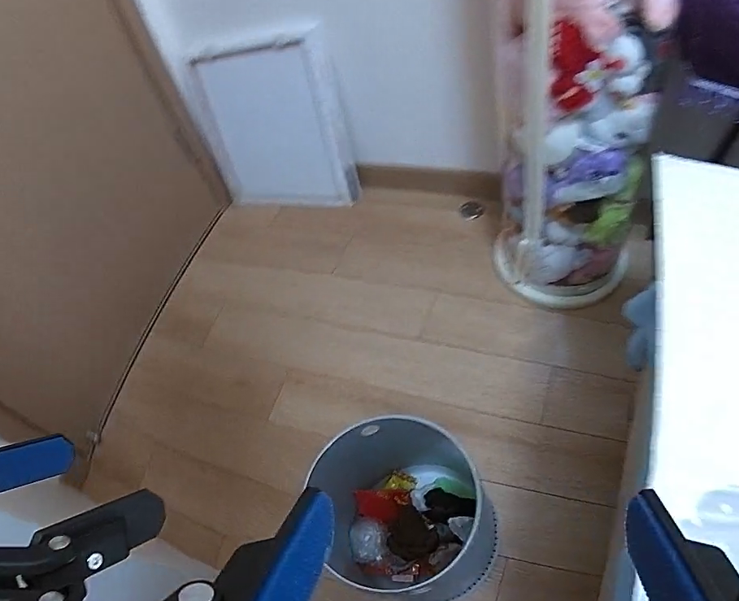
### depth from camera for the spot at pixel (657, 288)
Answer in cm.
38.4 cm

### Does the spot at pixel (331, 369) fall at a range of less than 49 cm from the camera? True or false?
false

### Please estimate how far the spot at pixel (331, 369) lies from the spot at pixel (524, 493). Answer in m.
0.458 m

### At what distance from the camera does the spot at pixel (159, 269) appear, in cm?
125.0 cm

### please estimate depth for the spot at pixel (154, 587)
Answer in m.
0.590 m

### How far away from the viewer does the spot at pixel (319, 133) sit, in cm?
116.7 cm

